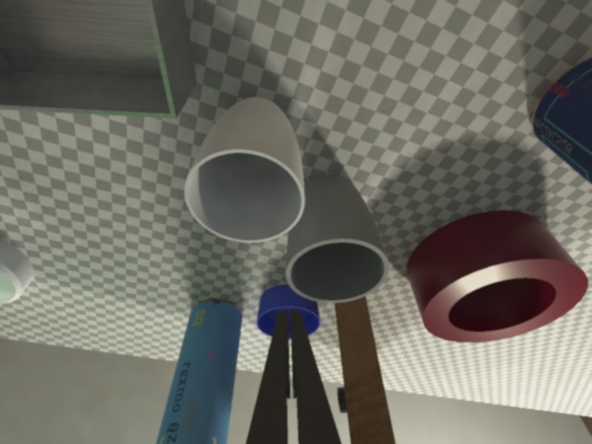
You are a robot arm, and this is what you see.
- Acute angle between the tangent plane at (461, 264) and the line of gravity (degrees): 0 deg
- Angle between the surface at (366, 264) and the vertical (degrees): 3 deg
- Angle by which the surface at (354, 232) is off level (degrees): 89 deg
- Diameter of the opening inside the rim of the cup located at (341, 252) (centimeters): 5.3 centimetres
